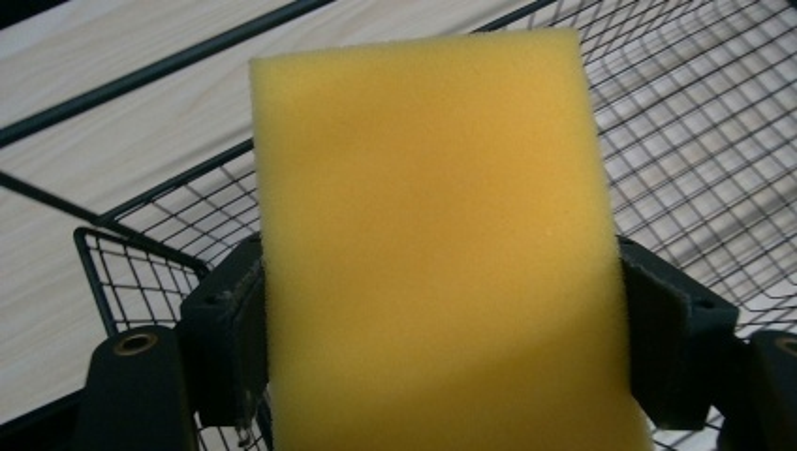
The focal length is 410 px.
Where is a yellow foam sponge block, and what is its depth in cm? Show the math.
Pixel: (446, 307)
Opposite edges: (266, 260), (613, 238)
Size in the image = √((613 - 266)² + (260 - 238)²) = 348 px
Actual size ≈ 6.8 cm
Distance = focal length × actual size / size in the image = 410 × 6.8 / 348 = 8.0 cm
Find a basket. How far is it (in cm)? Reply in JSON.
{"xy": [690, 61], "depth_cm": 22.3}
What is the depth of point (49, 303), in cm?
20.3
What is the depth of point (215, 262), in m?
0.202
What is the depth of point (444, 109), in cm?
8.0
